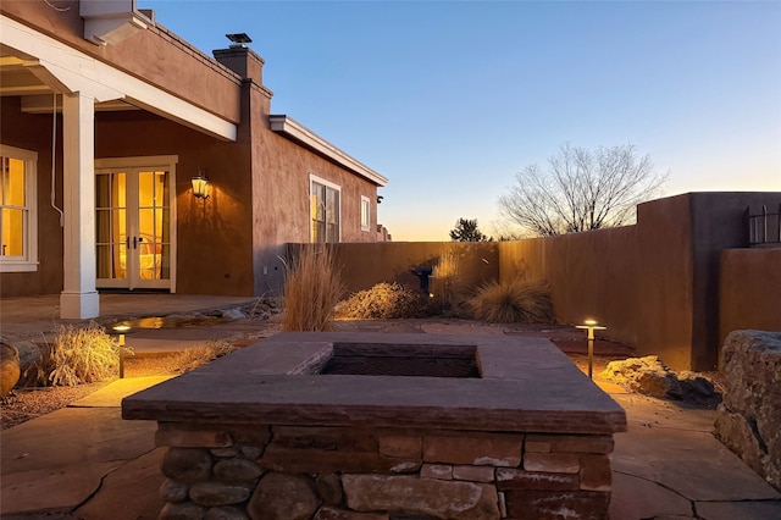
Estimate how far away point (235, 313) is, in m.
7.25
